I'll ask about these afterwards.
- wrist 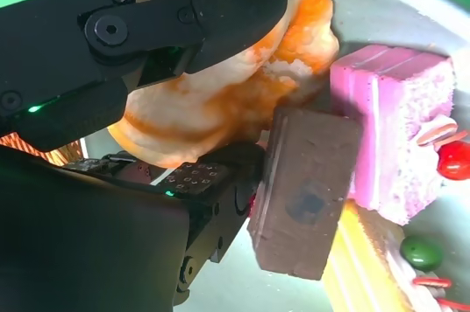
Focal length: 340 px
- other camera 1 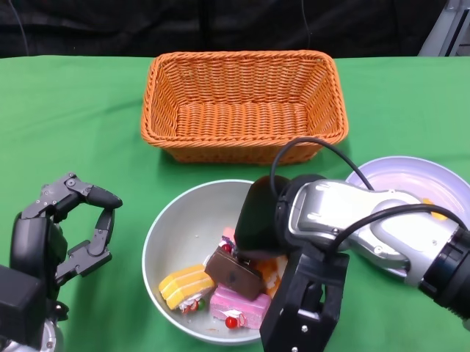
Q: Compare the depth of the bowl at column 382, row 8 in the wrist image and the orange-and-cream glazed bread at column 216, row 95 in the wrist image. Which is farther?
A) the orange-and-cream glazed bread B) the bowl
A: A
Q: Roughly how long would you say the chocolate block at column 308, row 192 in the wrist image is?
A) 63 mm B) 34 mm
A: A
